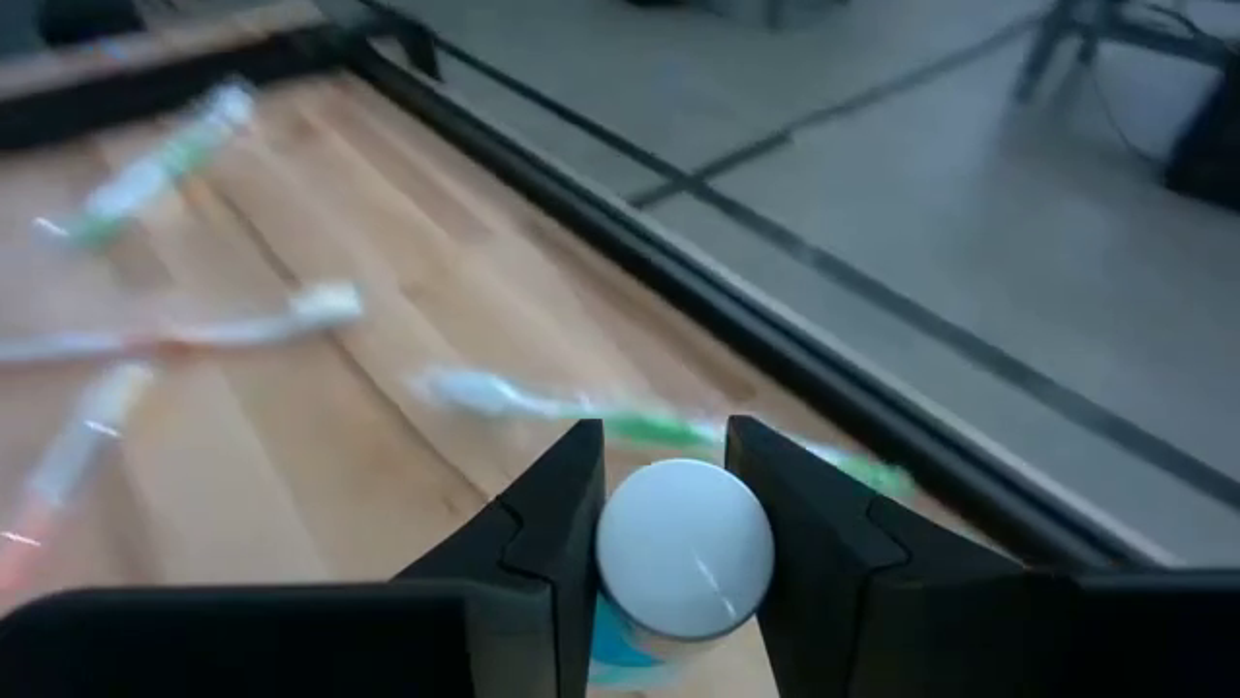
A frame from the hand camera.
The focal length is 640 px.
Q1. Let's figure out how wide the round white cap near (686, 541) is. Answer in cm. A rough figure will do.
A1. 2

Q2. How far away from the viewer does the round white cap near (686, 541) sit (cm)? A rough figure will do.
A2. 8

